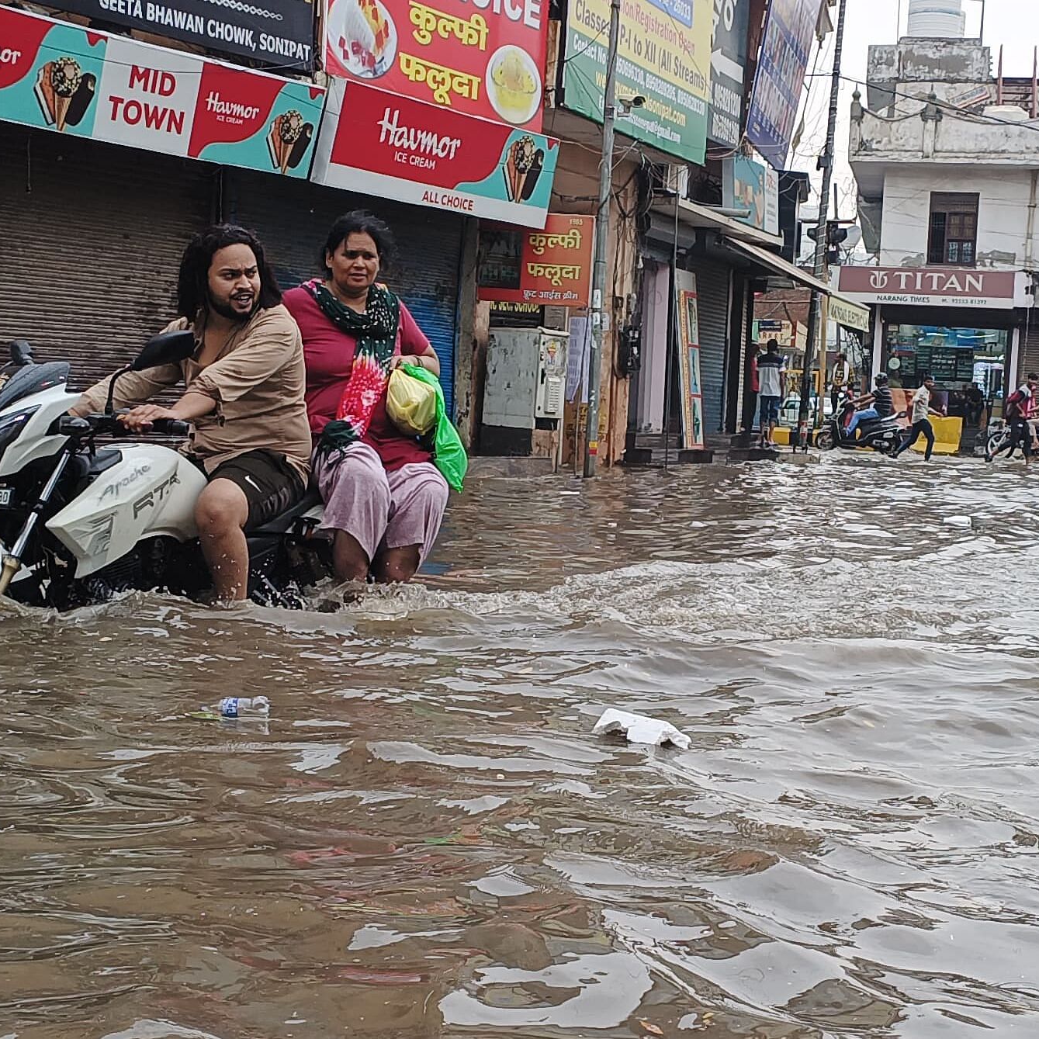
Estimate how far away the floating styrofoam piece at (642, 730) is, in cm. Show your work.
Edges: (598, 719), (690, 741)
Real span ≈ 23.6 cm
Span in the image = √((690 − 598)² + (741 − 719)²) = 95 px
Focal length ≈ 1580 px
Depth = focal length × real span / span in the image = 1580 × 23.6 / 95 = 392.5 cm
